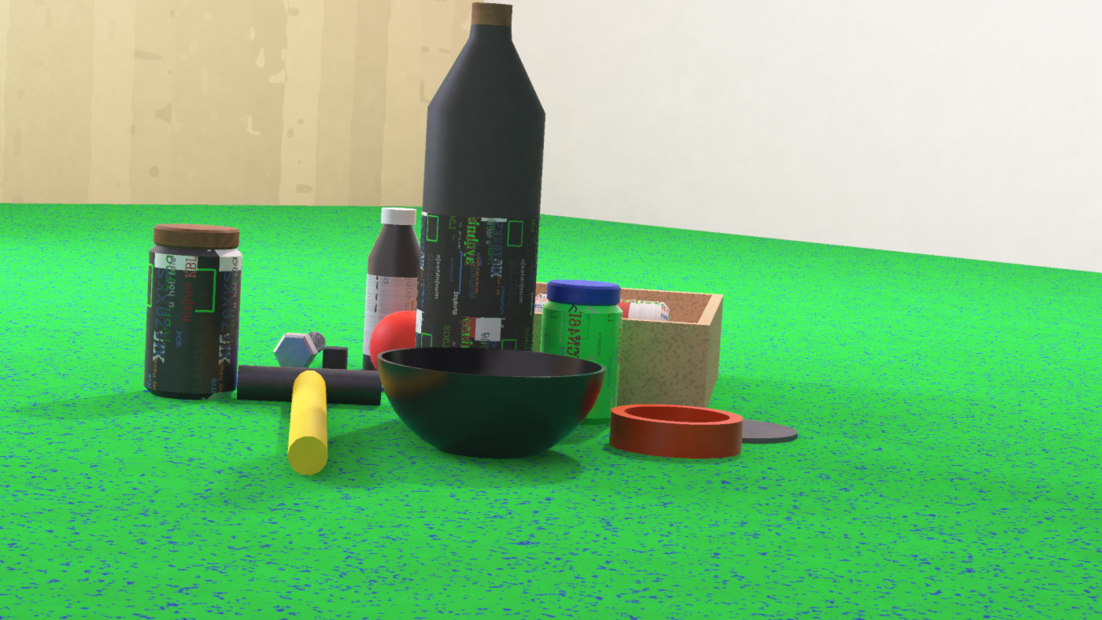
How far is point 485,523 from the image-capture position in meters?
1.21

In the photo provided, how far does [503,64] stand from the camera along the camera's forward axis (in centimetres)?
155.7

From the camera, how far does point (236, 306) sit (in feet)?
5.37

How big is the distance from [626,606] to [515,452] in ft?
1.34

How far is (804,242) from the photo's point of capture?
4.23 m

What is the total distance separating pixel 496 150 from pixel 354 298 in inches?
39.23

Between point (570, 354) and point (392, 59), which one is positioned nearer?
point (570, 354)

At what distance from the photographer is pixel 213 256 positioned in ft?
5.29

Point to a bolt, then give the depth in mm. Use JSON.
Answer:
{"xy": [299, 348], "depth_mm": 1822}

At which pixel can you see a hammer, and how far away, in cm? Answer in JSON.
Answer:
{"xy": [308, 403], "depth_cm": 146.6}

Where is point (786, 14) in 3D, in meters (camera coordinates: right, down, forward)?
(0.475, -0.595, 4.288)

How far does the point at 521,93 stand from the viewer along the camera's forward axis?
5.105 feet

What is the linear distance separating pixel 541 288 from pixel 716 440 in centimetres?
51.3

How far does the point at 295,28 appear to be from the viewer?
447.7 centimetres

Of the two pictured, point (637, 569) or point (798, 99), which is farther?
point (798, 99)

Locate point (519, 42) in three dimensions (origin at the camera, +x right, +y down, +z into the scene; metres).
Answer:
(-0.070, -0.604, 4.798)

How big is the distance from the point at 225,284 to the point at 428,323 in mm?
169

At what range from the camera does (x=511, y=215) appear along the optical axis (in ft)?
5.10

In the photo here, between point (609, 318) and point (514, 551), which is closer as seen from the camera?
point (514, 551)
